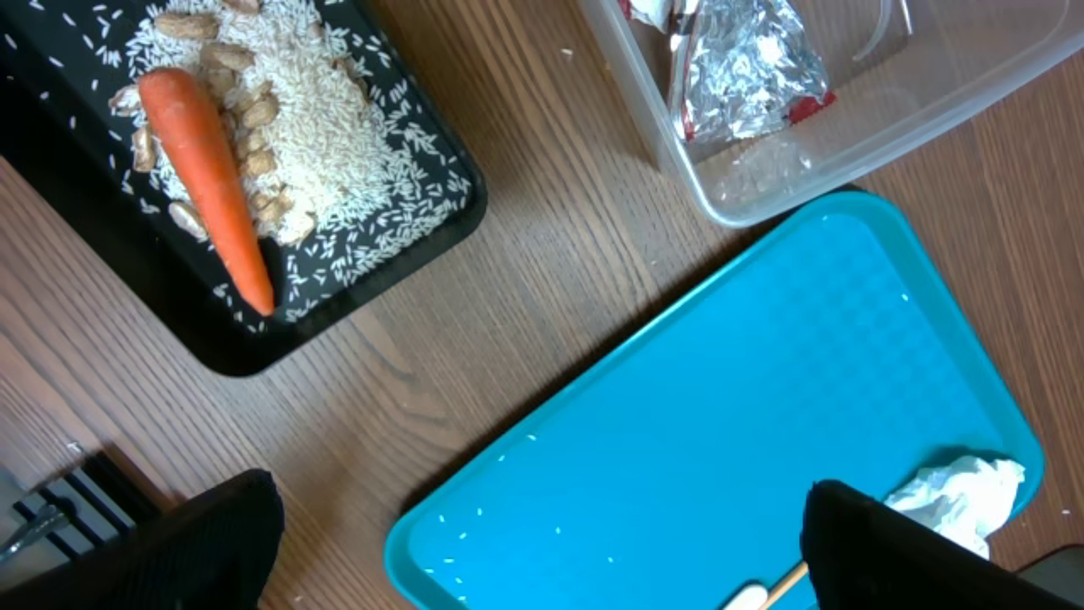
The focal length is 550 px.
Input: Using depth, how far is the foil wrapper @ [747, 73] from the black tray @ [171, 271]? I need it in millimetres.
Output: The vector from the foil wrapper @ [747, 73] to the black tray @ [171, 271] has a length of 334 millimeters.
Input: How much distance separates the camera from the carrot? I need it in millimetres.
Output: The depth at the carrot is 259 millimeters.
Input: How far should the jaws open to grab the carrot? I need it in millimetres.
Output: The carrot is approximately 26 millimeters in width.
Input: Sanity check: how long is the carrot really? I need it in millimetres.
Output: From one end to the other, the carrot is roughly 126 millimeters.
Input: Please report the distance between the lens and the foil wrapper @ [747, 73]. I need it in millimetres.
Output: The foil wrapper @ [747, 73] has a depth from the camera of 282 millimeters.
